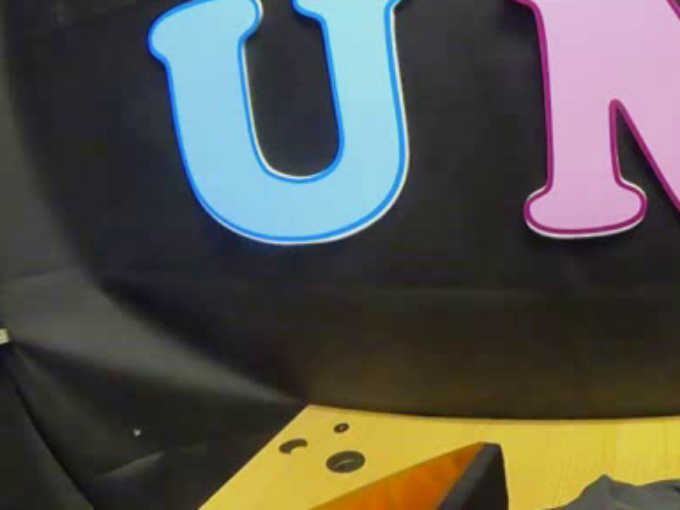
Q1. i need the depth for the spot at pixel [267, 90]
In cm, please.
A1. 59.1 cm

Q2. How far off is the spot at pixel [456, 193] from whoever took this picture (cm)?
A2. 54.5 cm

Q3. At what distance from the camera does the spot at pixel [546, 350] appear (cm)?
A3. 60.7 cm

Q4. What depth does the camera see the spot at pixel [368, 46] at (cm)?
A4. 52.0 cm

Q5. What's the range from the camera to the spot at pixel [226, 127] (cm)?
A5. 62.6 cm

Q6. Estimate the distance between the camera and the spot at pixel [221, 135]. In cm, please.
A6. 63.3 cm

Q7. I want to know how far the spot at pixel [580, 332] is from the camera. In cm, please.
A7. 57.3 cm

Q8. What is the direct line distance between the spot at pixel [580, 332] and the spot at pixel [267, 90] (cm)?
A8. 45.0 cm

